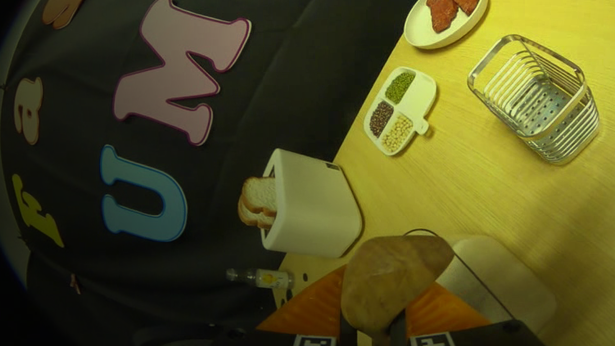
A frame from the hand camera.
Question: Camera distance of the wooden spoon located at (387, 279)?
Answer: 0.083 m

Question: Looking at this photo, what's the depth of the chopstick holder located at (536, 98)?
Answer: 0.179 m

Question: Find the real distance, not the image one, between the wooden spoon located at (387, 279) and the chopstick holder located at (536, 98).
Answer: 0.256 m

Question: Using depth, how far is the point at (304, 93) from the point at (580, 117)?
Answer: 0.593 m

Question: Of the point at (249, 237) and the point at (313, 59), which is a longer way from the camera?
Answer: the point at (249, 237)

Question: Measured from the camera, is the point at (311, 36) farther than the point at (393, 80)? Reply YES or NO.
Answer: YES

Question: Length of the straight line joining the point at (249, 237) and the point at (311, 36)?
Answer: 0.675 m

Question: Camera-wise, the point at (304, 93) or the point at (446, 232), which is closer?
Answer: the point at (446, 232)

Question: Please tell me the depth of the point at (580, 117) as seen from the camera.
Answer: 0.114 m

